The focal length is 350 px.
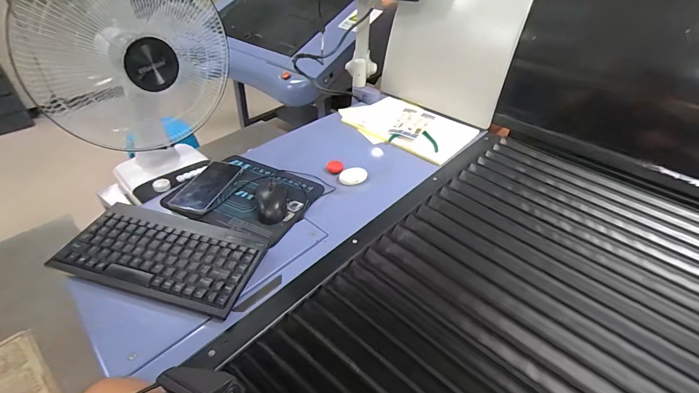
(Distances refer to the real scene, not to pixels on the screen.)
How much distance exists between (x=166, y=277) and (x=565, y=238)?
69.8cm

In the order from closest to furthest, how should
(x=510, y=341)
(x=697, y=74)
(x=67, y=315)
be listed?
(x=510, y=341), (x=67, y=315), (x=697, y=74)

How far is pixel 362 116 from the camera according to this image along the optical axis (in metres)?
0.977

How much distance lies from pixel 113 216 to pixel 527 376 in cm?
66.5

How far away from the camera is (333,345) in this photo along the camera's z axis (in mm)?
480

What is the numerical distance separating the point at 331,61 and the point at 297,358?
1.450 m

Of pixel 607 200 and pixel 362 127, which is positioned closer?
pixel 607 200

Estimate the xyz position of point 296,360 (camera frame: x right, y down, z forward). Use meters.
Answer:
(-0.069, 0.216, 0.456)

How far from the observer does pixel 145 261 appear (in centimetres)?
51.8

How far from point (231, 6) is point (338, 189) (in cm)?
178.9

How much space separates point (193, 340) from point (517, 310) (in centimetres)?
47.2

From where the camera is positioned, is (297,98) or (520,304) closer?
(520,304)

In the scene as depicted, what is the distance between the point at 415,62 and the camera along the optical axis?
102.2cm

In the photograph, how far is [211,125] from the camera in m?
2.394

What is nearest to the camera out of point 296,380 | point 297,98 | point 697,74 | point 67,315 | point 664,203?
point 296,380

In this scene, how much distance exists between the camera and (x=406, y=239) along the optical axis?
63.9 cm

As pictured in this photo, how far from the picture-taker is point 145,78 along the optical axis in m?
0.872

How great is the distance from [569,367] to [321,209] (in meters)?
0.454

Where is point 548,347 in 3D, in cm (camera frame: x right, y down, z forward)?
(28.1, 21.4, 49.0)

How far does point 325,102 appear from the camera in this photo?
72.08 inches

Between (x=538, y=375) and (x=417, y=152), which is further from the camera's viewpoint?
(x=417, y=152)

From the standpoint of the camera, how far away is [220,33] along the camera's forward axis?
3.313ft

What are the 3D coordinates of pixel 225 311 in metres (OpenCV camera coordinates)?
(-0.168, 0.156, 0.472)
